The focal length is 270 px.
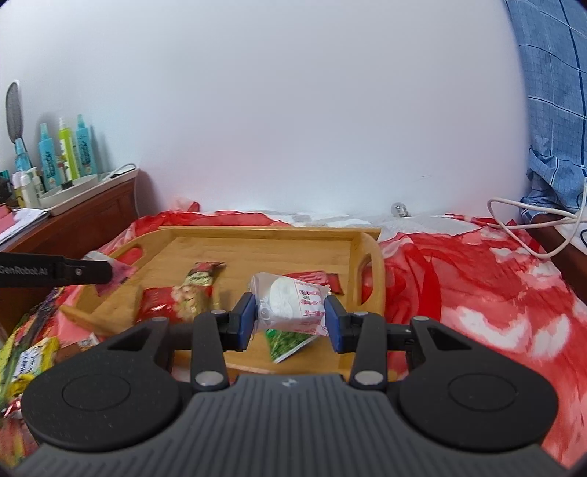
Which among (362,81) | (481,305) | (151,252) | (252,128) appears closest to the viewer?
(481,305)

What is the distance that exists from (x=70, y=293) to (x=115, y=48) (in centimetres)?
64.9

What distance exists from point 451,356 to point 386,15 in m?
0.57

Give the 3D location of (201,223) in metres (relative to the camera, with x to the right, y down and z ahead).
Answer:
(-0.176, -0.022, 0.517)

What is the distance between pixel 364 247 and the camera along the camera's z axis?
321 millimetres

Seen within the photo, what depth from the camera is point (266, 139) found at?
551mm

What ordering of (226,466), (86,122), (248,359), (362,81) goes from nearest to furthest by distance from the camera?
1. (226,466)
2. (248,359)
3. (362,81)
4. (86,122)

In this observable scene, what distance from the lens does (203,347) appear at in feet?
0.23

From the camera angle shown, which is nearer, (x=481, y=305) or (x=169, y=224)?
(x=481, y=305)

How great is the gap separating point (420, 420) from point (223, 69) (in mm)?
626

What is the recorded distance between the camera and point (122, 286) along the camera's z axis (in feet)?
1.03

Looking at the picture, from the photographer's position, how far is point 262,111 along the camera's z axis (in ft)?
1.72

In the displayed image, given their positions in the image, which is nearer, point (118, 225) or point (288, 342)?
point (288, 342)

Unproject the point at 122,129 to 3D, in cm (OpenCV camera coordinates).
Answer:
(-46.8, -29.1, 61.3)

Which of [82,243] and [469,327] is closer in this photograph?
[469,327]

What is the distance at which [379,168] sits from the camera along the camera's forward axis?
0.52m

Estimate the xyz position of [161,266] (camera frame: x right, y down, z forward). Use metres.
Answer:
(-0.187, 0.045, 0.360)

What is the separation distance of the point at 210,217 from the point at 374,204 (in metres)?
0.34

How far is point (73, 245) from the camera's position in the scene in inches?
16.92

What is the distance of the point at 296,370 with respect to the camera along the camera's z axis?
18.3 centimetres

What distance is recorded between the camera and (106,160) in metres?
0.67

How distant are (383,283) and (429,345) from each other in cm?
17.2

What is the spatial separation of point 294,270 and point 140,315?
0.18m
